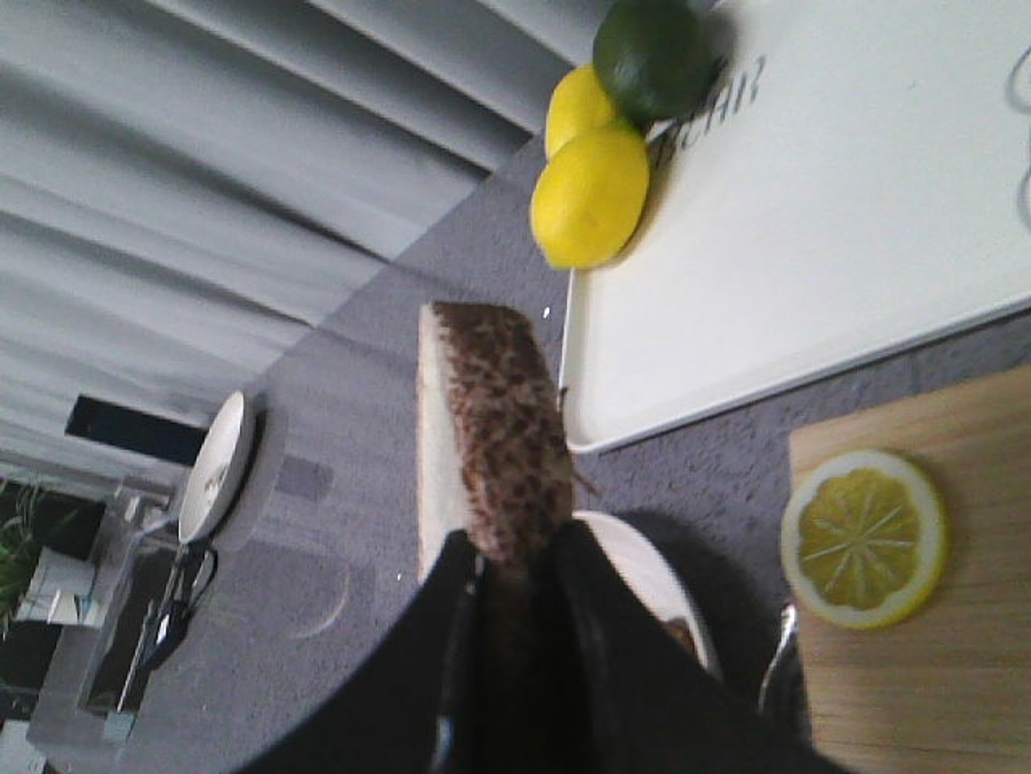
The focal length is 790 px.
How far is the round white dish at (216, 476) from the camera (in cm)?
103.6
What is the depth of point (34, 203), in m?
0.85
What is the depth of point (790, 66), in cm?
40.8
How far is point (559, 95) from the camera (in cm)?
49.6
